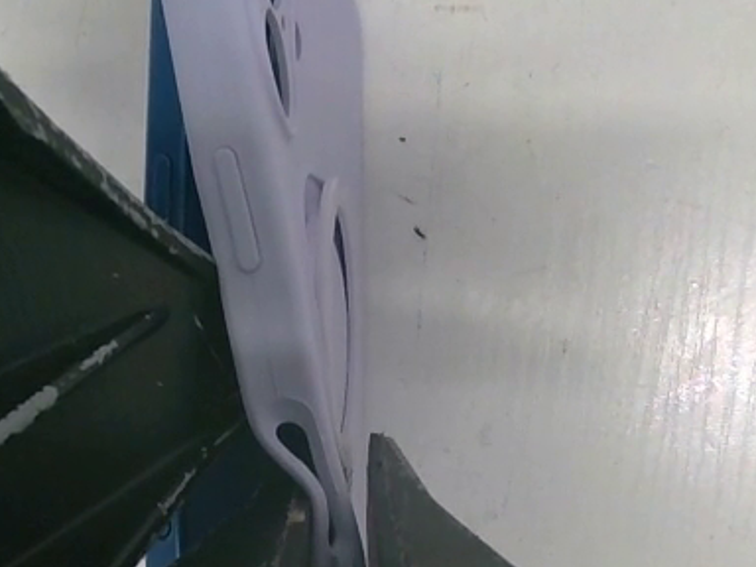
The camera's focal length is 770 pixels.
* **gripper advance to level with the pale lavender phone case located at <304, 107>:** 4.9 centimetres.
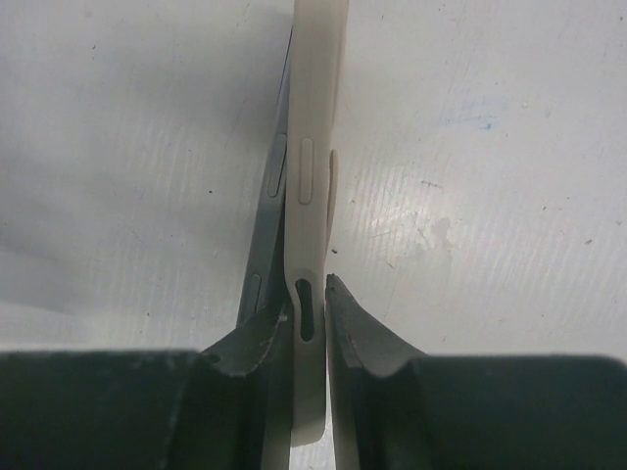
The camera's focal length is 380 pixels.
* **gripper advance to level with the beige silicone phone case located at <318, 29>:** 2.9 centimetres.
